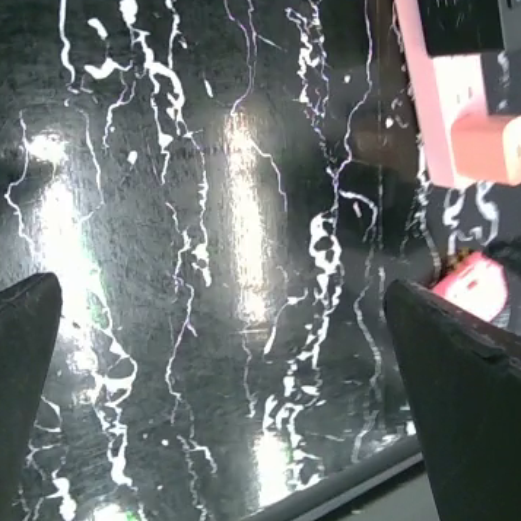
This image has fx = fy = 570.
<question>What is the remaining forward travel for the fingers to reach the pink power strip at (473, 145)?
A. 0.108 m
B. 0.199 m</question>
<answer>B</answer>
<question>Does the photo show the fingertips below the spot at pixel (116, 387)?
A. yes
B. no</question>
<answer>B</answer>
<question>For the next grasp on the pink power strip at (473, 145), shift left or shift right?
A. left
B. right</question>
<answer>B</answer>
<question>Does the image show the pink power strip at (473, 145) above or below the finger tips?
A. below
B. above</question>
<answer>B</answer>
